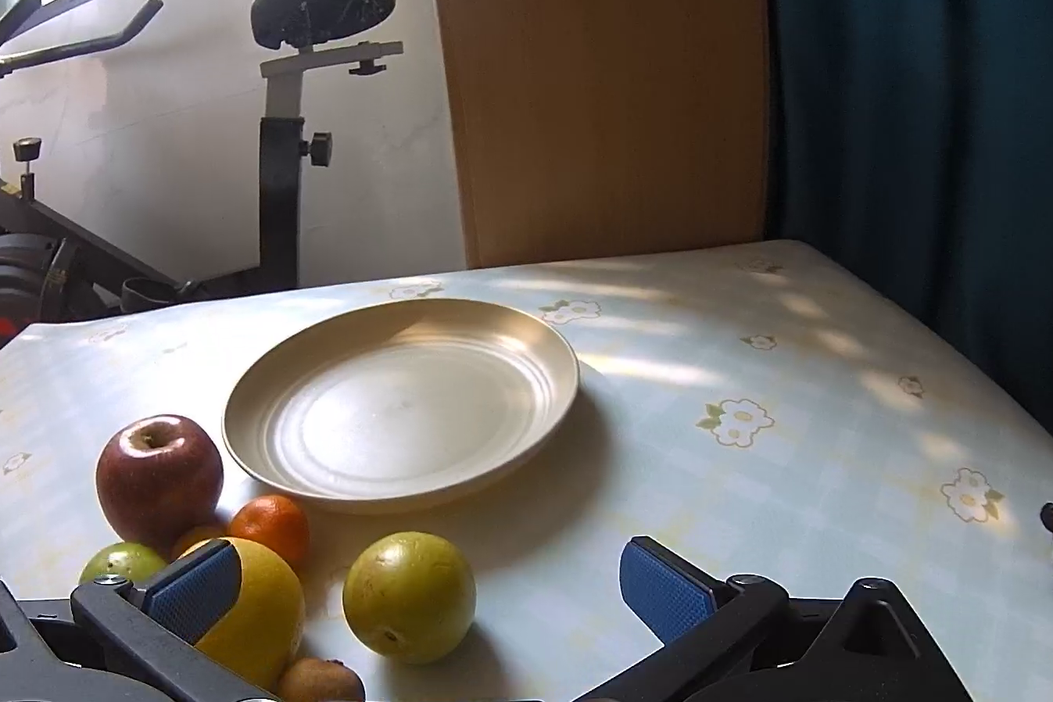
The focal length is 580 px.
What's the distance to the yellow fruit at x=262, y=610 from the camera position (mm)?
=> 158
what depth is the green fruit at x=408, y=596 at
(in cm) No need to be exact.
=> 17
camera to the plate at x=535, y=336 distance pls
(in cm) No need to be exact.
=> 32
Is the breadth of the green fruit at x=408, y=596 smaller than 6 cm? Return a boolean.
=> True
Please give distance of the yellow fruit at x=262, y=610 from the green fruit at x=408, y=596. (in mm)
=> 45
